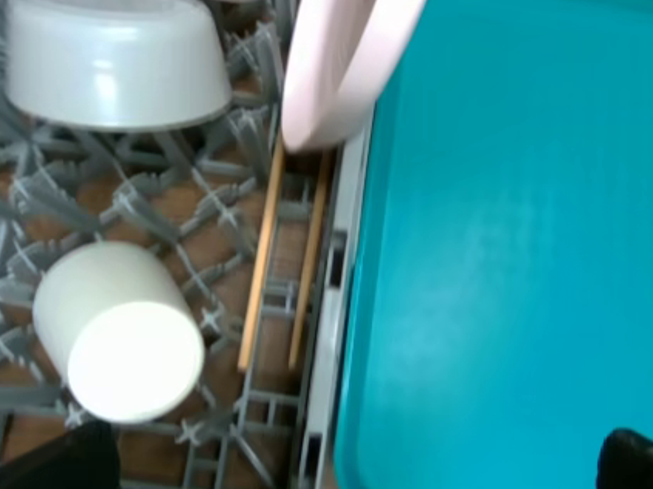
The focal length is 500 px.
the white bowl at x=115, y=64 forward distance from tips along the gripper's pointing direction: 0.180 m.
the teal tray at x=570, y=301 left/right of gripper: Right.
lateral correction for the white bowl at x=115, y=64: Left.
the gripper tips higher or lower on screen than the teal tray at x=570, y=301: Lower.
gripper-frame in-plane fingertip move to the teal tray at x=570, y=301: Right: 0.146 m; down: 0.100 m.
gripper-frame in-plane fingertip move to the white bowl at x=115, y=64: Left: 0.114 m; up: 0.057 m.
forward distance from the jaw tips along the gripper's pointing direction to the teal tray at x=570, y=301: 0.234 m.
